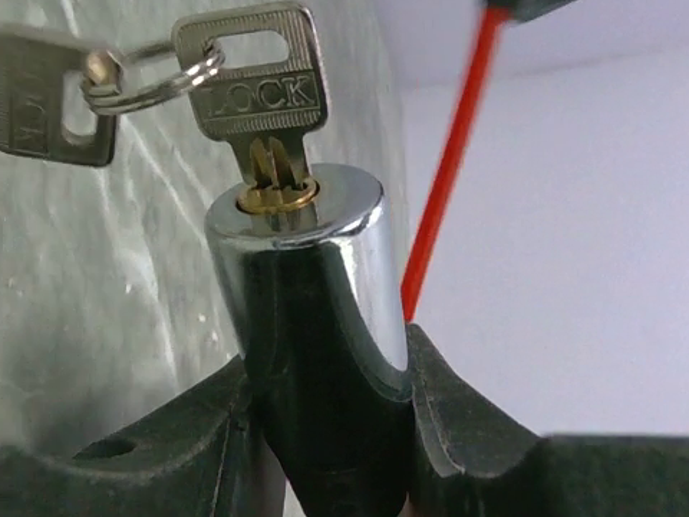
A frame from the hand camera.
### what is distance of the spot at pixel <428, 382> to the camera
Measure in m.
Roughly 0.103 metres from the viewpoint.

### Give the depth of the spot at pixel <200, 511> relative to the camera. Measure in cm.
Depth: 6.4 centimetres.

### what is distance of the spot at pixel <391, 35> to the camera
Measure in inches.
25.3 inches from the camera.

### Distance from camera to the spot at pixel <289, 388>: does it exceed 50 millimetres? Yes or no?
yes

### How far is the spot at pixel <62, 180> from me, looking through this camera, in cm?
Maybe 12.6 centimetres.

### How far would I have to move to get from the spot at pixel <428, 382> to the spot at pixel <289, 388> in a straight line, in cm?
Around 2.5 centimetres.

